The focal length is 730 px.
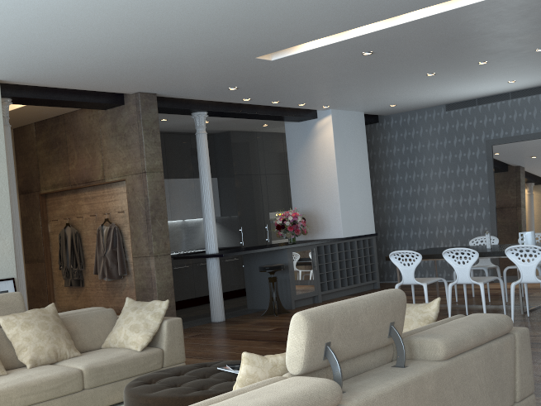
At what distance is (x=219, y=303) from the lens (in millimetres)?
10053

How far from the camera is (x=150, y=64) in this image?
290 inches

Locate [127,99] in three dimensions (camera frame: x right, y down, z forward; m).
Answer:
(-1.74, -1.26, 8.93)

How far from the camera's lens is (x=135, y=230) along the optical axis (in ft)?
29.4

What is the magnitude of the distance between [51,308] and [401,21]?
3948mm

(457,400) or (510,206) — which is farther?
(510,206)

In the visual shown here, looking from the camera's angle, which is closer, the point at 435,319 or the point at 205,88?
the point at 435,319

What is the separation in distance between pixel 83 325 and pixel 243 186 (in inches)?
293

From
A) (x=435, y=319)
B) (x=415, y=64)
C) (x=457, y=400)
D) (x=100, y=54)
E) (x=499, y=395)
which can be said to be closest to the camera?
(x=457, y=400)

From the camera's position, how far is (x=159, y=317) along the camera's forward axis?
598cm

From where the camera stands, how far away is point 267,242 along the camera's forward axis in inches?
538

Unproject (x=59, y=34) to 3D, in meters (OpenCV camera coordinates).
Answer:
(-1.73, -1.38, 6.01)

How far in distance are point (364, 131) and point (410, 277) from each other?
436 centimetres

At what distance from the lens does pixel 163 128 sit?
39.9 feet

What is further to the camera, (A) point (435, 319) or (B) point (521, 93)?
(B) point (521, 93)

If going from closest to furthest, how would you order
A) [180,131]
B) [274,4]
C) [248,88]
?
[274,4] < [248,88] < [180,131]

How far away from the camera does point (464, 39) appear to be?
7.57m

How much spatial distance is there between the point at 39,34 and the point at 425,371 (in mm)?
4271

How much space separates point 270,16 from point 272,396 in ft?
13.4

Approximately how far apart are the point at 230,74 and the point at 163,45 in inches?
66.5

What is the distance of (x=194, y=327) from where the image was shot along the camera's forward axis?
9.75 m

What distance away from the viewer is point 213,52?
23.4 ft

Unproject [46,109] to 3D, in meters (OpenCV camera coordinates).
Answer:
(-2.87, -1.20, 9.40)
